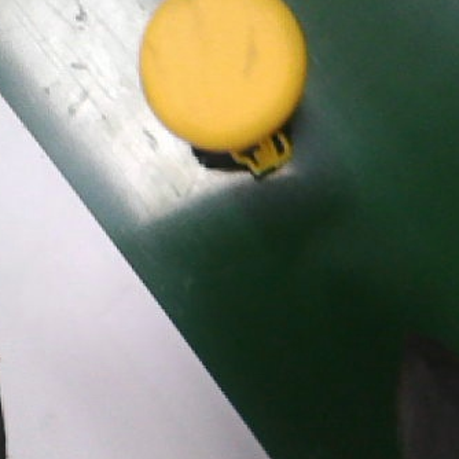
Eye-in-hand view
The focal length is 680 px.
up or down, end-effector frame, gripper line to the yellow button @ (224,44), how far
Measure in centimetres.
5.2 centimeters up in the wrist view.
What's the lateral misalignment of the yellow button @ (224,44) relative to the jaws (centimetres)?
That's 0.3 centimeters right.
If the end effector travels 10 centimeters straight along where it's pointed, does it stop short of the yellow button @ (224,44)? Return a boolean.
false
